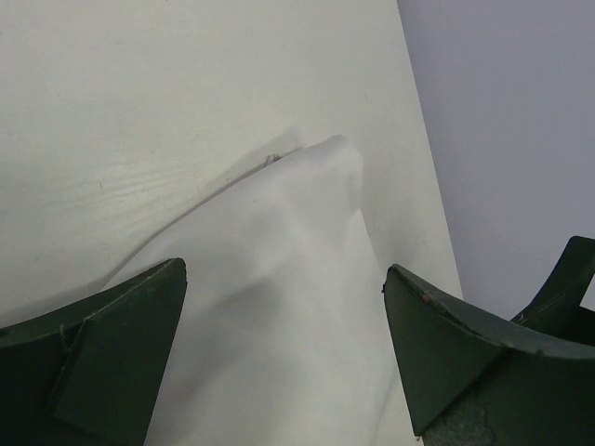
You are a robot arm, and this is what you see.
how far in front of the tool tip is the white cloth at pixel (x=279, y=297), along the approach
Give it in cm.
The white cloth at pixel (x=279, y=297): 2.5 cm.

